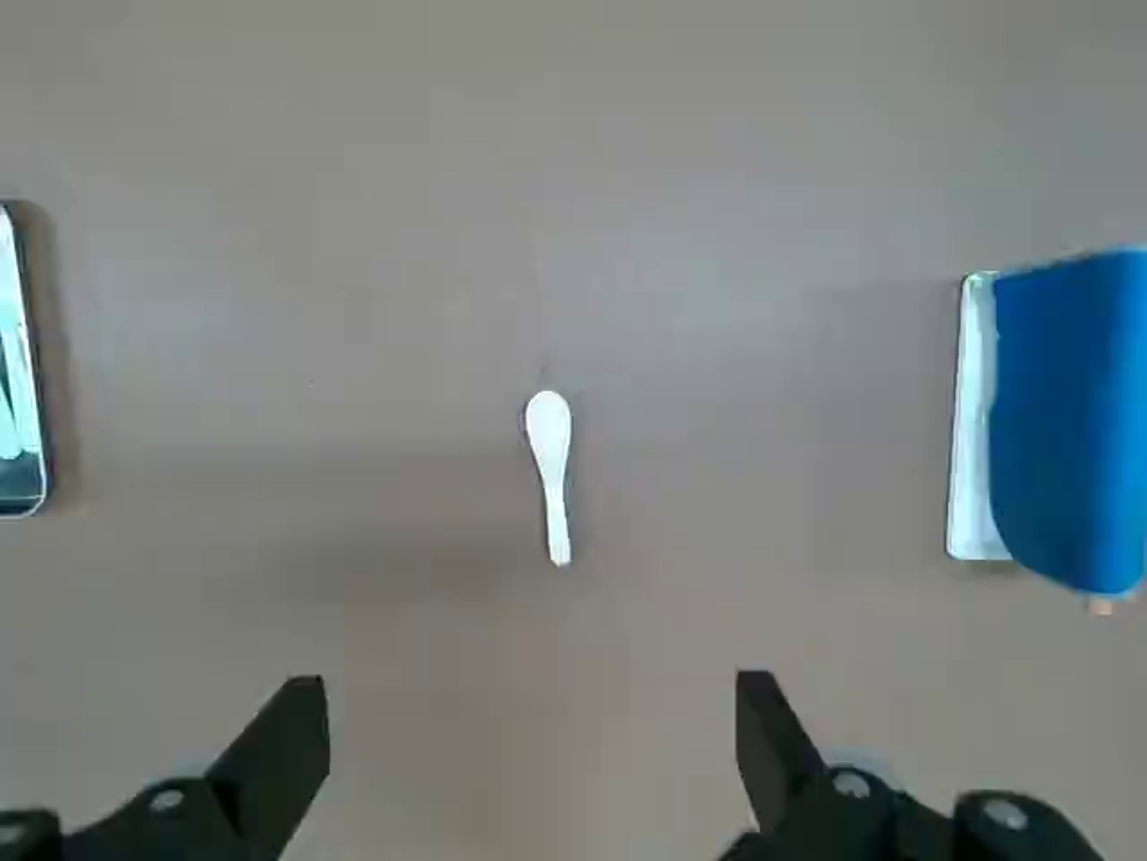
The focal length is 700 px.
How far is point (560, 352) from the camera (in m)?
0.574
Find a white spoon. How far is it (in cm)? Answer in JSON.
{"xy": [547, 411], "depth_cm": 56.6}
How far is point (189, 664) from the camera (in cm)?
60.6
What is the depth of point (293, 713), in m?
0.127
